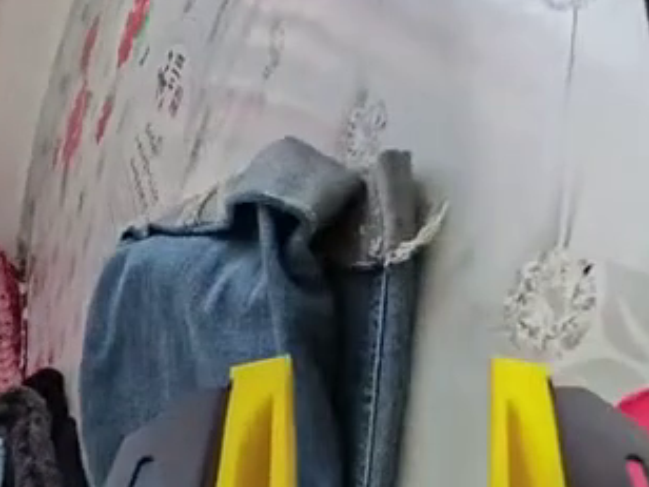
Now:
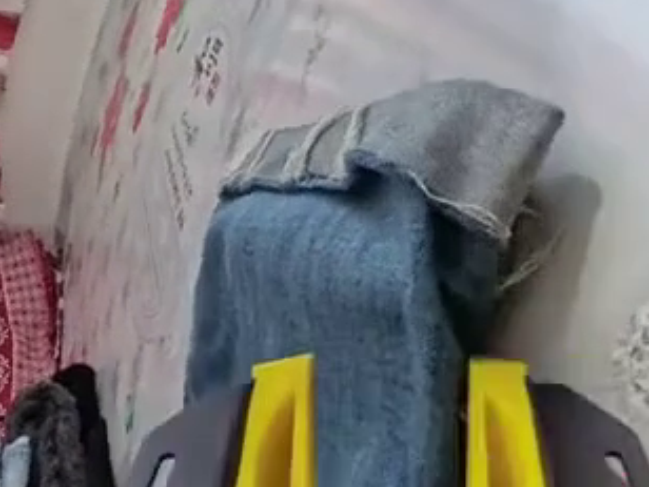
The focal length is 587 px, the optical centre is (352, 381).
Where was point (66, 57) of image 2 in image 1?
[27, 71]
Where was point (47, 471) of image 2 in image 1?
[20, 470]
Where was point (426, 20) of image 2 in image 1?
[362, 41]
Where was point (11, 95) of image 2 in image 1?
out of view
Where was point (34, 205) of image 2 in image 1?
out of view
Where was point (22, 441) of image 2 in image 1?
out of view
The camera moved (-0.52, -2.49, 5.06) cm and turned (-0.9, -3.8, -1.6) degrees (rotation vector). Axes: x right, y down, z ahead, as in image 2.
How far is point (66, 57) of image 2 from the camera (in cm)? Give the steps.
Same point in image 1: (27, 71)
Lens distortion: too large to triangulate
Depth by eye ≈ 155.0 cm
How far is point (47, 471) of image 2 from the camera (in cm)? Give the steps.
Same point in image 1: (20, 470)
Lens distortion: too large to triangulate
Depth by eye ≈ 81.8 cm
